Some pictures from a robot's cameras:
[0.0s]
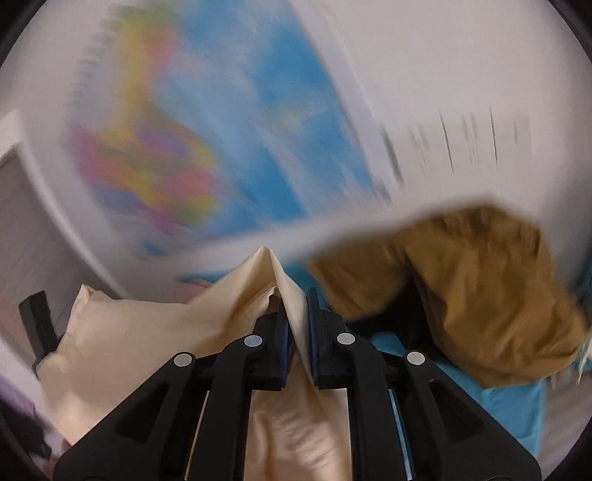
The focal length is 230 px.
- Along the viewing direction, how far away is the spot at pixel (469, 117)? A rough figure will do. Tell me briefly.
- It's 21 cm away.
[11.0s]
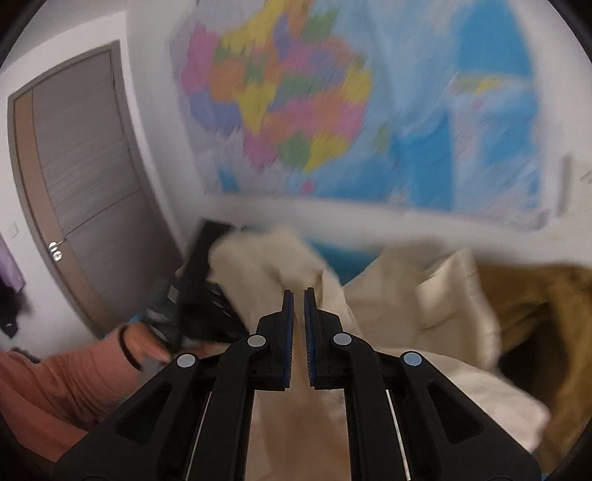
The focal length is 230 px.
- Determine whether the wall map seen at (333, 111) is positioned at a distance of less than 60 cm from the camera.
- Yep.
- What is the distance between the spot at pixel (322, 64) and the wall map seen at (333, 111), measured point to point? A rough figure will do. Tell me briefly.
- ~8 cm
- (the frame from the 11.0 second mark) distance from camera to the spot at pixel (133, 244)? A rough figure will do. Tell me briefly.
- 107 cm, roughly.
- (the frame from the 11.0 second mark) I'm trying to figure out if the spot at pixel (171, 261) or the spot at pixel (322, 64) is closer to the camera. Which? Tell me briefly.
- The spot at pixel (322, 64) is closer.
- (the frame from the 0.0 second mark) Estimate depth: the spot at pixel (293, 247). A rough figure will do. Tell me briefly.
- 46 cm or so.
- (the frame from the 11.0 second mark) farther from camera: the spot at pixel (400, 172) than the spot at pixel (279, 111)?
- Nope.
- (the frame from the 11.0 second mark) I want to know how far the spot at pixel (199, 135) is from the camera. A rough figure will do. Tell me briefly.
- That's 56 cm.
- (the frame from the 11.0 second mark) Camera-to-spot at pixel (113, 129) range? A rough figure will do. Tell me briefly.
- I'd say 86 cm.
